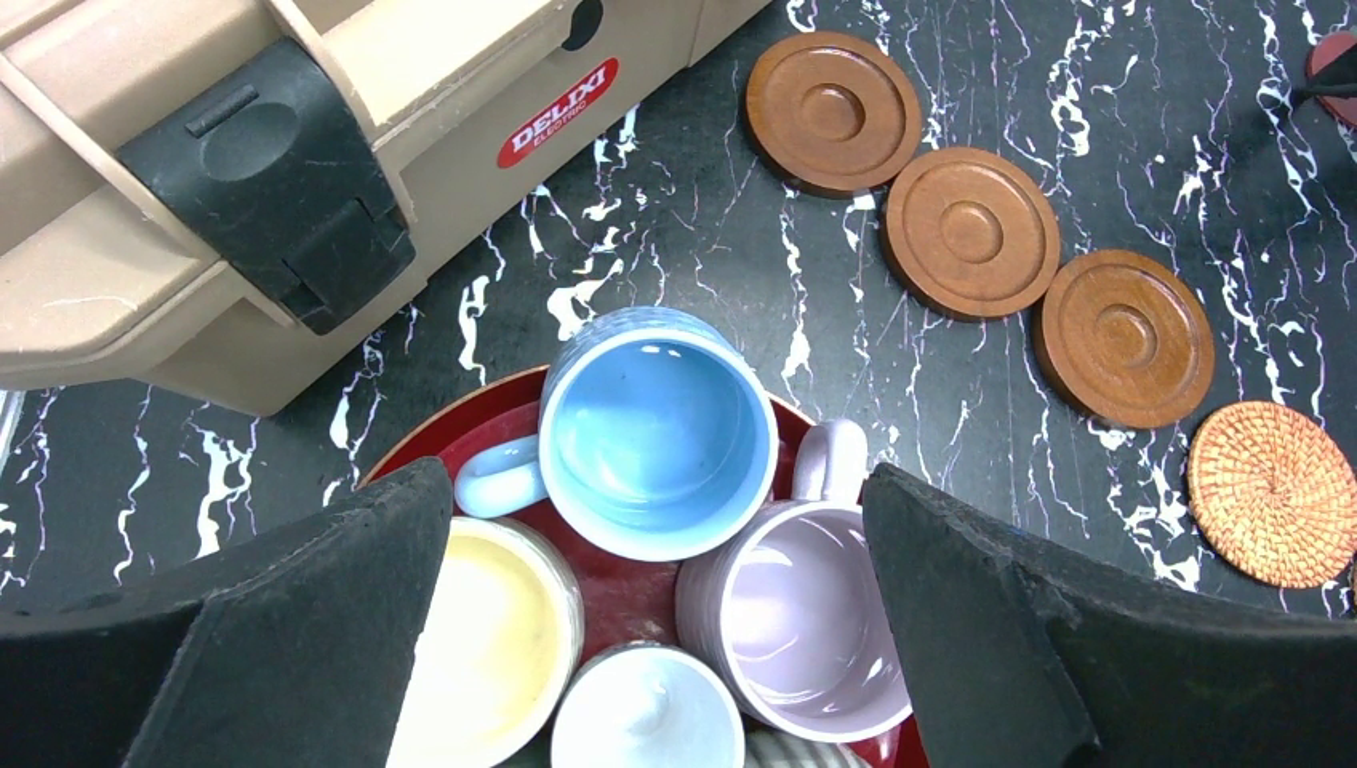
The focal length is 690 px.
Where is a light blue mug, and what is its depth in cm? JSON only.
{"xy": [647, 456], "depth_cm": 32.8}
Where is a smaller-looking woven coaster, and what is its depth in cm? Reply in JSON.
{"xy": [1269, 471], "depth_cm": 39.7}
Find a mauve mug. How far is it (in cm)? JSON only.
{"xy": [784, 624], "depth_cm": 33.1}
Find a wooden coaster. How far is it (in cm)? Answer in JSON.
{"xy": [973, 231], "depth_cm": 41.0}
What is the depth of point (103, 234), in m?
0.17
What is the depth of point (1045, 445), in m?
0.39
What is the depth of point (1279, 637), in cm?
4.9
